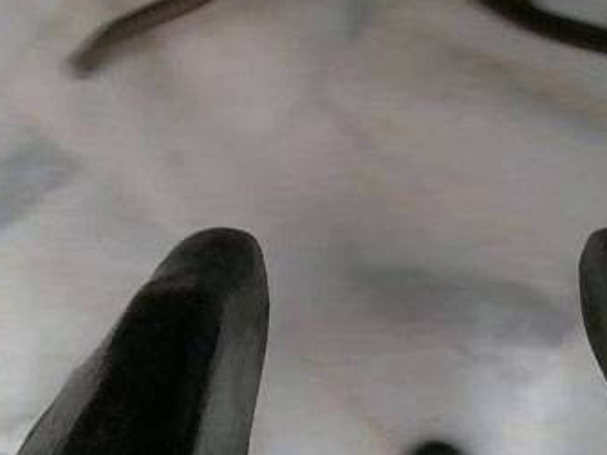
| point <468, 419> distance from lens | 62 cm |
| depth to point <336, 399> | 65 cm |
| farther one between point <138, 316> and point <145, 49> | point <145, 49> |
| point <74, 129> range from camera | 79 cm |
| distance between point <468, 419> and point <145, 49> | 50 cm |
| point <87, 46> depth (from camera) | 74 cm |
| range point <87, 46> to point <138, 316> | 72 cm |
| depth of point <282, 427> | 66 cm |
